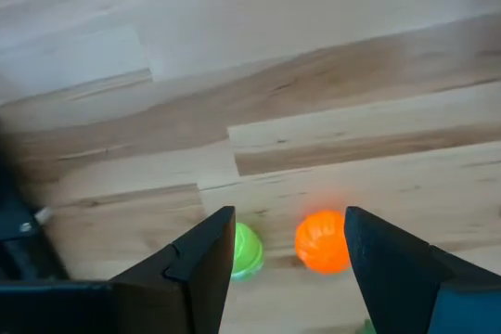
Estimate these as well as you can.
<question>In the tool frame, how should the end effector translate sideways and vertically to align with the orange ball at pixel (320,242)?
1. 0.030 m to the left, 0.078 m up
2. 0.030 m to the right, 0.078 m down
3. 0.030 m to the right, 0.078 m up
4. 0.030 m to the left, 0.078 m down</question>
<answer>2. 0.030 m to the right, 0.078 m down</answer>
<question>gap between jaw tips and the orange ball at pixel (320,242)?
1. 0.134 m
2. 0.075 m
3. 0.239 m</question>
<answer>1. 0.134 m</answer>
